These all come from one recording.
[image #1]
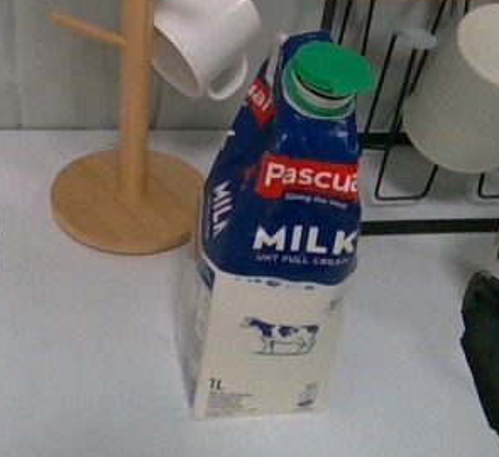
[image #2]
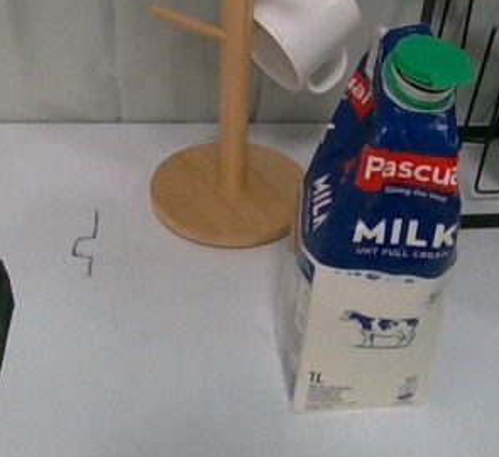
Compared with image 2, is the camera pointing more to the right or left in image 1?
right
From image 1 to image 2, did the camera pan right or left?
left
